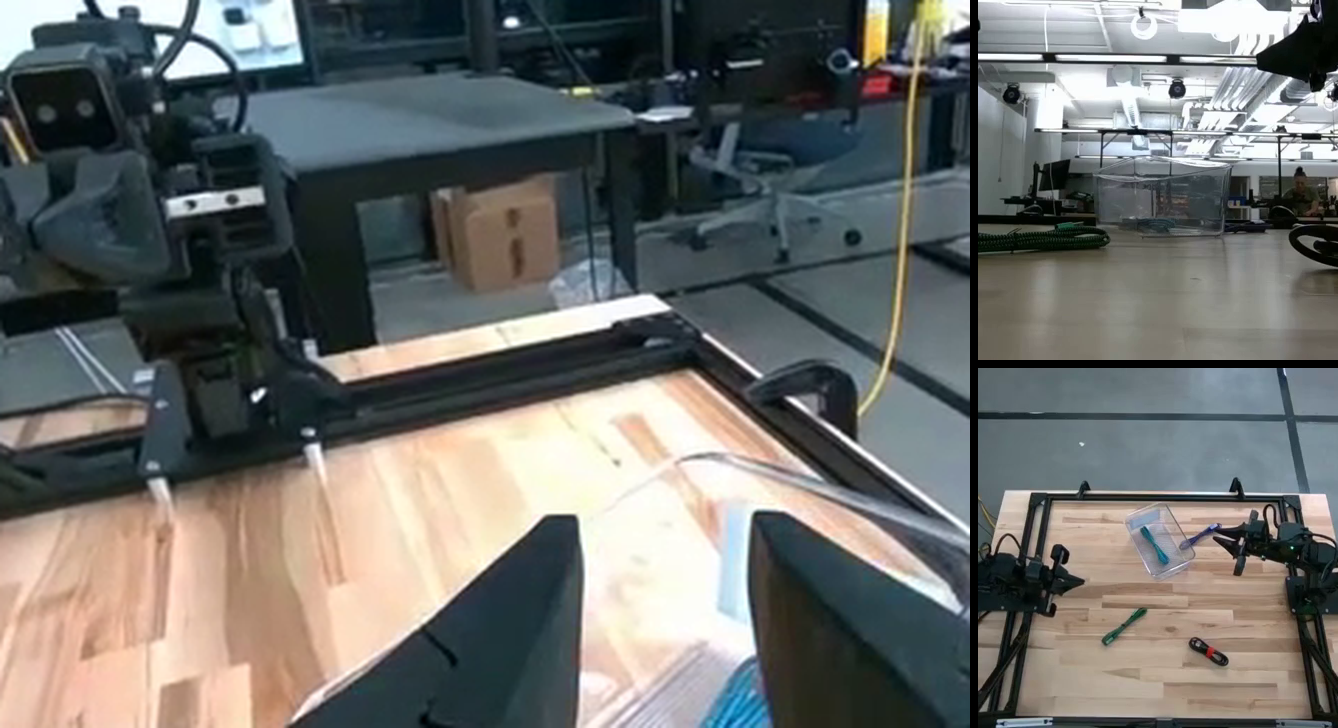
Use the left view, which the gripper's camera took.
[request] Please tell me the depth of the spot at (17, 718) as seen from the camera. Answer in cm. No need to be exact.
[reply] 47 cm.
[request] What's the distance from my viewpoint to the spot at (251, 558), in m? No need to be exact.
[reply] 0.58 m.
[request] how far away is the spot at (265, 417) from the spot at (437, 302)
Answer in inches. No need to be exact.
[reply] 103 in.
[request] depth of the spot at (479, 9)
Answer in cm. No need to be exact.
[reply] 139 cm.
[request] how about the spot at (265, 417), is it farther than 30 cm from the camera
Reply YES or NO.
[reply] YES.
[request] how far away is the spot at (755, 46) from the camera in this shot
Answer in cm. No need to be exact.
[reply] 220 cm.
